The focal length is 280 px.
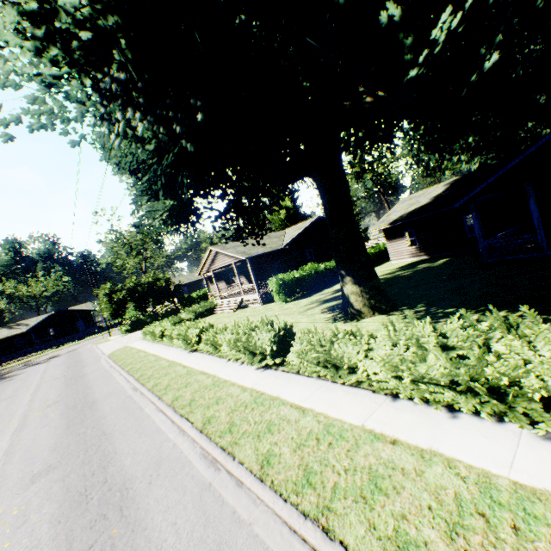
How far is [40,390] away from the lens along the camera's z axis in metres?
17.7

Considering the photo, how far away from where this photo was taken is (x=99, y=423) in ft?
31.4

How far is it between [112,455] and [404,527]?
721cm

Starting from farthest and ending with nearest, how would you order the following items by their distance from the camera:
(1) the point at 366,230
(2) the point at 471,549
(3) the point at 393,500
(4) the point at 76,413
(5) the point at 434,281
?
(1) the point at 366,230 > (5) the point at 434,281 > (4) the point at 76,413 > (3) the point at 393,500 > (2) the point at 471,549

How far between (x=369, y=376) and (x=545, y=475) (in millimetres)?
3001

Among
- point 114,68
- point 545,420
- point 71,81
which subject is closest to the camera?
point 545,420

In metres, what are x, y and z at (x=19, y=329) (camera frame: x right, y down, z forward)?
(-50.46, 10.60, 54.28)

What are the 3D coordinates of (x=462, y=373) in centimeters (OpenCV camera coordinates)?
(312, 163, 459)

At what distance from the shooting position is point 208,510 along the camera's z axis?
180 inches

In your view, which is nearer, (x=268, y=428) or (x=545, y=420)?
(x=545, y=420)

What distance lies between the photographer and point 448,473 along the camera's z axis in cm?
384

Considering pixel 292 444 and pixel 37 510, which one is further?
pixel 37 510

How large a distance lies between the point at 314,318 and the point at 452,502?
1124 cm

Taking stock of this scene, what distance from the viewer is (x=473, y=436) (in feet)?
14.2

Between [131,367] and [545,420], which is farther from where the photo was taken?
[131,367]

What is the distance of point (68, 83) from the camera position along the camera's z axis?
33.3ft

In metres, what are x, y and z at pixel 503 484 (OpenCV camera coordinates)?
(2.88, 2.64, 3.48)

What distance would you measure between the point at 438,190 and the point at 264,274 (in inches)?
734

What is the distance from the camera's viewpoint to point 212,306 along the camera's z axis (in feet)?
97.5

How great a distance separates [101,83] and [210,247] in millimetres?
20744

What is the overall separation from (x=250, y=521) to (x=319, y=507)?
1.11 meters

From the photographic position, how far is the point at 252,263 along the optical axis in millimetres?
32719

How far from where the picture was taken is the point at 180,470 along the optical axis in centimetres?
580
